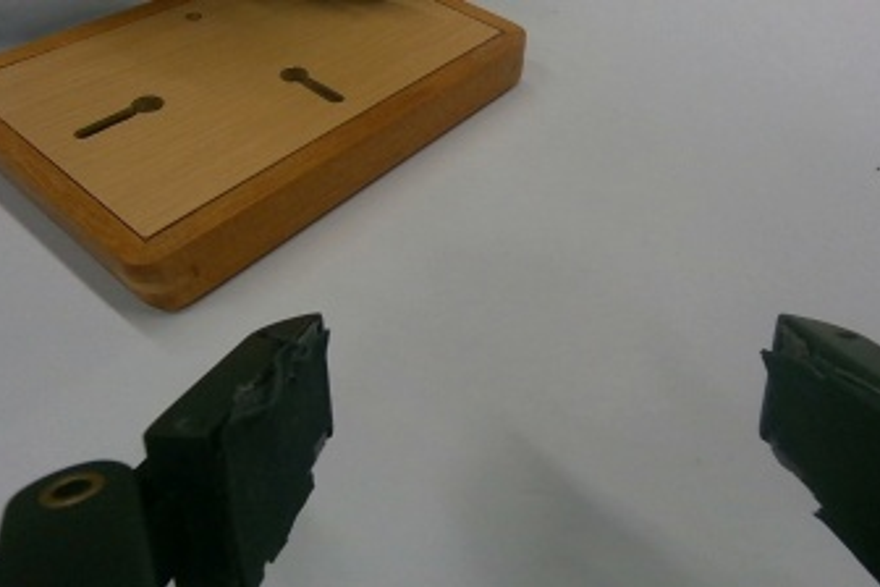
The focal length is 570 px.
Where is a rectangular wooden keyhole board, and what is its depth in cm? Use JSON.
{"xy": [189, 121], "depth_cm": 17.6}
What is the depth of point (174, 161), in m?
0.165
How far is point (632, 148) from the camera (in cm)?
22.0
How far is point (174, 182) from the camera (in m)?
0.160
